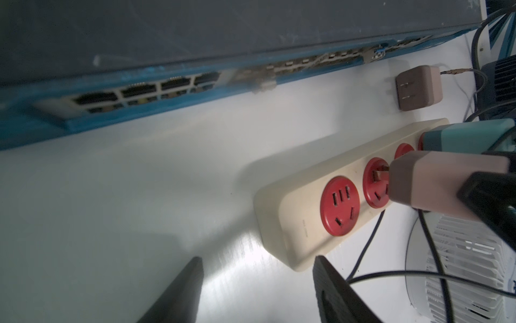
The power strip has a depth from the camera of 103 mm.
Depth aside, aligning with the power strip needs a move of 19 mm to the right and 19 mm up.
